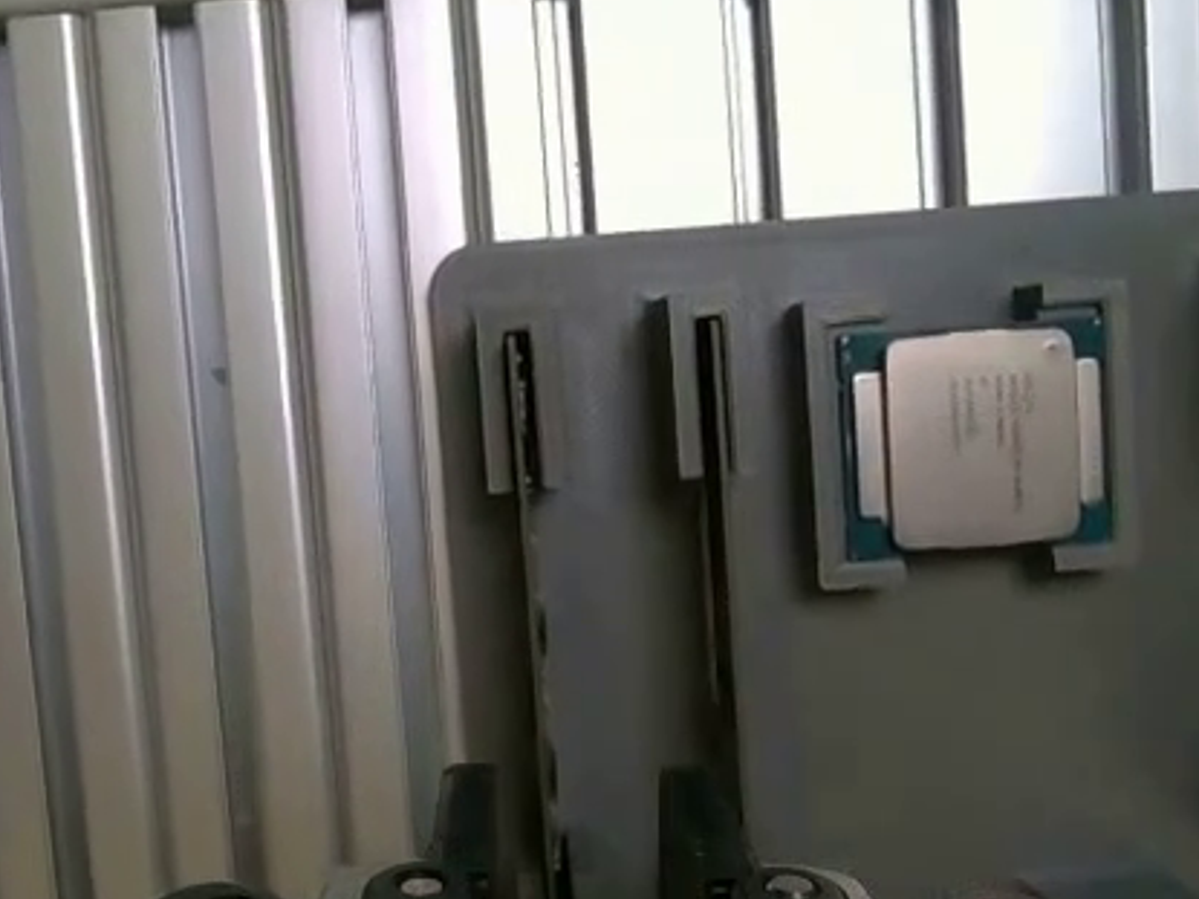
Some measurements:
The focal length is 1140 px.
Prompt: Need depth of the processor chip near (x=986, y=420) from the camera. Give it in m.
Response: 0.222 m

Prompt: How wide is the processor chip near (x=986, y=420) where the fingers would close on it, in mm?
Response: 39 mm

